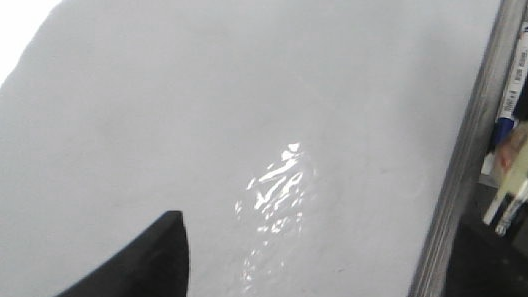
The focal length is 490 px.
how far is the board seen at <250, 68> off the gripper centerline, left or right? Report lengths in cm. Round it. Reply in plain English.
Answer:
Compared with the fingertips, the board seen at <250, 68> sits off to the side by 3 centimeters left.
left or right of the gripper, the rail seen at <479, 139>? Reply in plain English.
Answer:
The side of the gripper that the rail seen at <479, 139> is on is the right.
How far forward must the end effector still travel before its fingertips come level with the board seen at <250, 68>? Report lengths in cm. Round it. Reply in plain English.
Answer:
The forward distance from the fingertips along the approach axis to the board seen at <250, 68> is 16 centimeters.
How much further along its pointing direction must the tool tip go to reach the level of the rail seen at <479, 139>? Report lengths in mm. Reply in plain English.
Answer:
The rail seen at <479, 139> lies ahead of the gripper tips, along the gripper axis, by 180 millimeters.
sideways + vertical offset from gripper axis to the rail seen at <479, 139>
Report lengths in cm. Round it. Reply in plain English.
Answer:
The alignment correction needed for the rail seen at <479, 139> in gripper coordinates is 10 centimeters right and 5 centimeters down.
